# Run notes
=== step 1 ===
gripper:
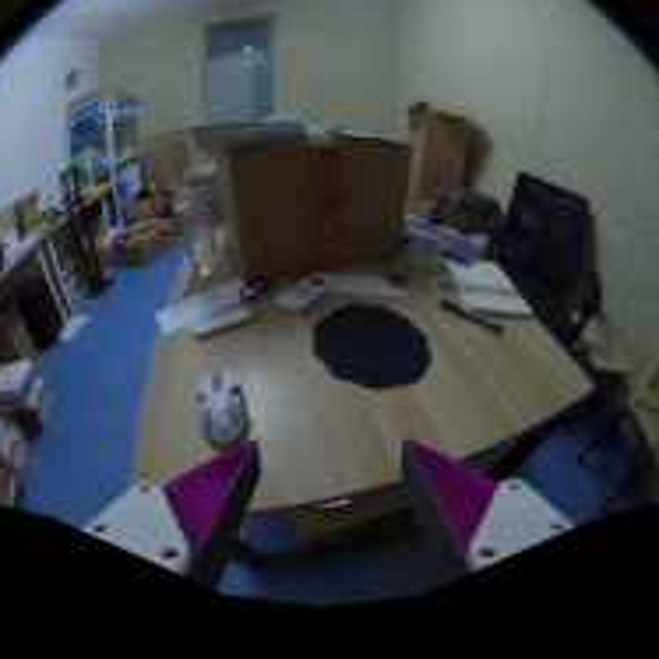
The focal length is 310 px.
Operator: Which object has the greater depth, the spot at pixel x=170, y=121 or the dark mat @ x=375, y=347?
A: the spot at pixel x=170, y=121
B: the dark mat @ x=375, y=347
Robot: A
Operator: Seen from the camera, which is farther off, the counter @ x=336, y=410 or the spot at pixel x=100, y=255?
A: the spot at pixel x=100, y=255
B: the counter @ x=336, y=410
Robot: A
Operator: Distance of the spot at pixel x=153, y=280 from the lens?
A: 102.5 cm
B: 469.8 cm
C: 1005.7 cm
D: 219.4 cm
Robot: D
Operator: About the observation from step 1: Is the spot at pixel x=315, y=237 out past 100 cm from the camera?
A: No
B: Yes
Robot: A
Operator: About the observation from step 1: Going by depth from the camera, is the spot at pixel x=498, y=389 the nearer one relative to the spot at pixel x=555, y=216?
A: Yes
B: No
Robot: A
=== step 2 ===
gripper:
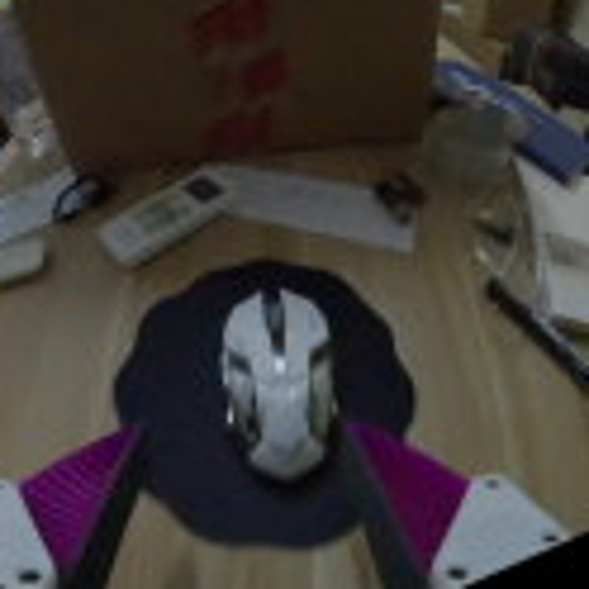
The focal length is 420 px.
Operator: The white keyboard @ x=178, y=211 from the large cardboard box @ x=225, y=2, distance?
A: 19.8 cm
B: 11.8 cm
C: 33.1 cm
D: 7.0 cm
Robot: A
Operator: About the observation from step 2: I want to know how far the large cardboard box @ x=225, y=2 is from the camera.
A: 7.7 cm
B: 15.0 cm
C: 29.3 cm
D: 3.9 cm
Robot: C
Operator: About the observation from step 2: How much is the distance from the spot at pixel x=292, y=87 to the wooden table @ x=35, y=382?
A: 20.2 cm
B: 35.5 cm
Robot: B
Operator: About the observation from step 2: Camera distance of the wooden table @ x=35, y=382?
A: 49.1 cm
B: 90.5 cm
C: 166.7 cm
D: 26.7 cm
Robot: D
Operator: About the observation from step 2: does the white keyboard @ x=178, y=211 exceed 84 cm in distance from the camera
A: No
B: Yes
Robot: A
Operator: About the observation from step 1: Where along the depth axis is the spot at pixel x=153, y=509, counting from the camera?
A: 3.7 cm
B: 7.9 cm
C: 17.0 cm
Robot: B
